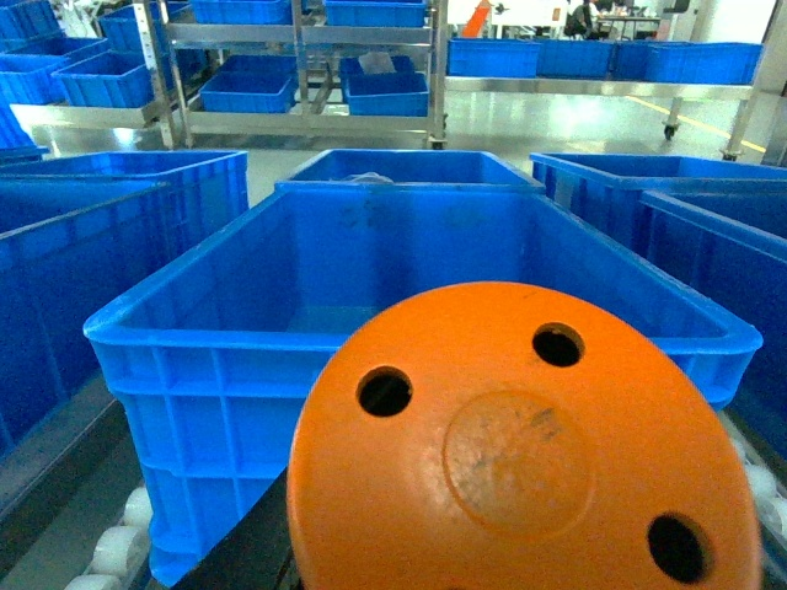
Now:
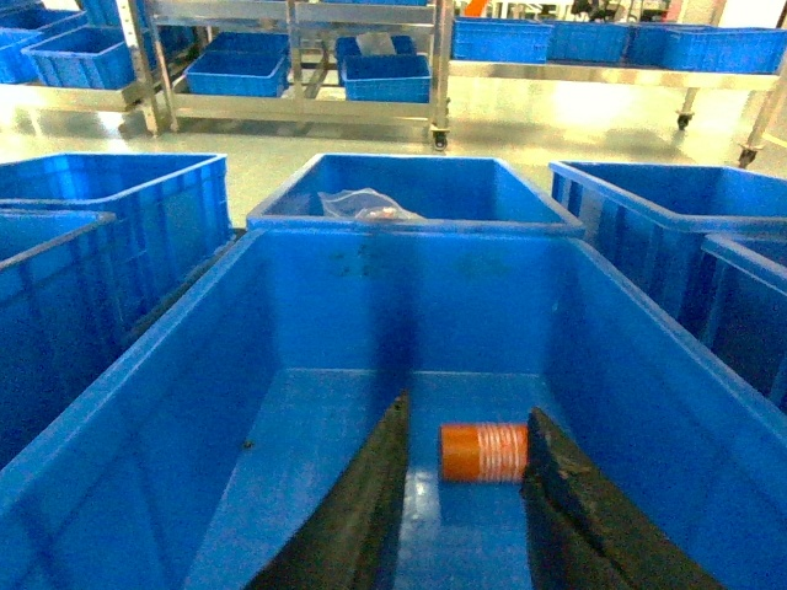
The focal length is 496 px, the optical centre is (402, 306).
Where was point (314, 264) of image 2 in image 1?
[329, 217]
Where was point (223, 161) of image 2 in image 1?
[245, 156]
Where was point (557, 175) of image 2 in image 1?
[536, 163]
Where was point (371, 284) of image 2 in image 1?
[375, 233]
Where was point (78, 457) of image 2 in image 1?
[190, 280]
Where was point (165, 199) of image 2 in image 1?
[200, 182]
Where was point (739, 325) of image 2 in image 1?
[667, 256]
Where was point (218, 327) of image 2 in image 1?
[260, 246]
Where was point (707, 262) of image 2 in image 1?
[646, 214]
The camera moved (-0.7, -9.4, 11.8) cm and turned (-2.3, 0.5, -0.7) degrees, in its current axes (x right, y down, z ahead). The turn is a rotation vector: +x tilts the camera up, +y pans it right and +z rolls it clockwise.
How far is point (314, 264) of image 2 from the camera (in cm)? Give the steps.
Match in image 1: (329, 217)
Lens distortion: small
With the camera's turn undone = (329, 217) rotated by (2.3, -0.5, 0.7) degrees = (325, 195)
Shift in y = 195 - 264 = -69 px
Pixels from centre = 195 - 306 = -111 px
Depth = (focal length · move down - pixels from centre · move ahead) / shift = (496 · (-9.4) - (-111) · 11.8) / (-69) = (-4662.4 - (-1309.8)) / (-69) = -3352.6 / (-69) = 48.6 cm
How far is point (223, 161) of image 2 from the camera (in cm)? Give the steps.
Match in image 1: (245, 156)
Lens distortion: small
With the camera's turn undone = (245, 156) rotated by (2.3, -0.5, 0.7) degrees = (240, 132)
Shift in y = 132 - 161 = -29 px
Pixels from centre = 132 - 306 = -174 px
Depth = (focal length · move down - pixels from centre · move ahead) / shift = (496 · (-9.4) - (-174) · 11.8) / (-29) = (-4662.4 - (-2053.2)) / (-29) = -2609.2 / (-29) = 90.0 cm
